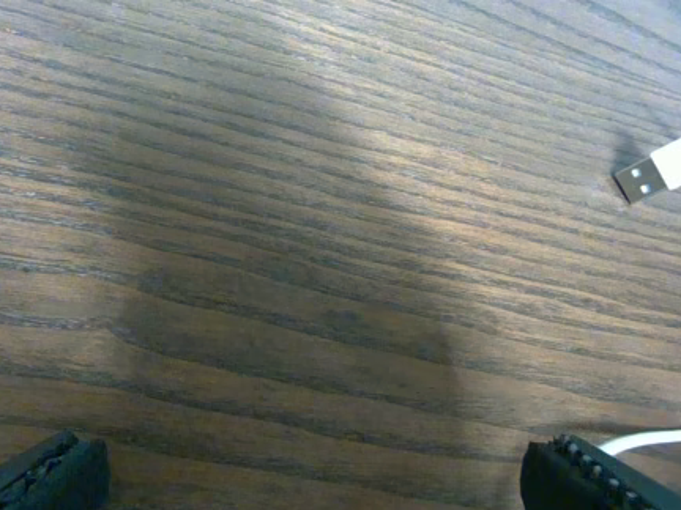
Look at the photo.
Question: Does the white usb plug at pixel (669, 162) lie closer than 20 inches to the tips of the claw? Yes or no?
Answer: yes

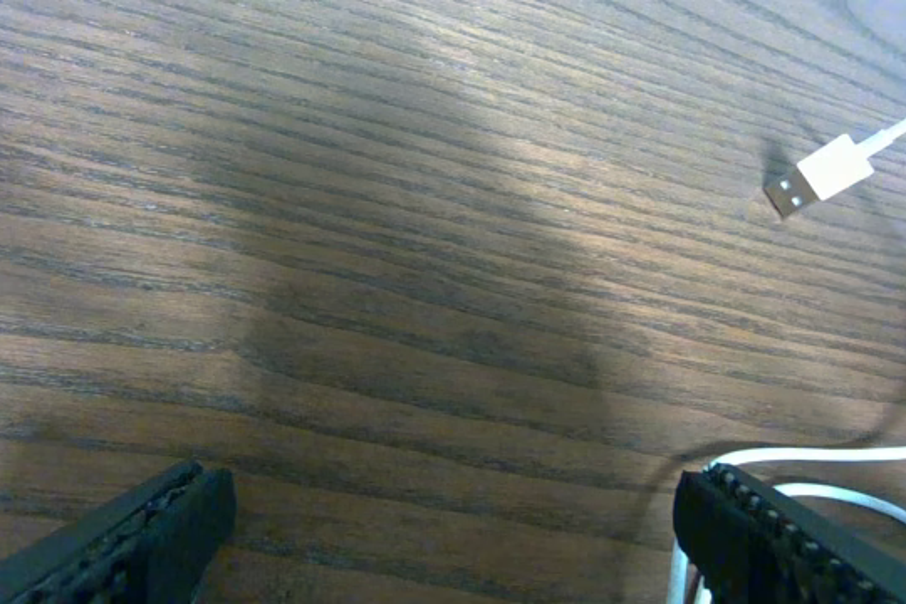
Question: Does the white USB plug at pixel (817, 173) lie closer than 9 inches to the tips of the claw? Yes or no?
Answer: yes

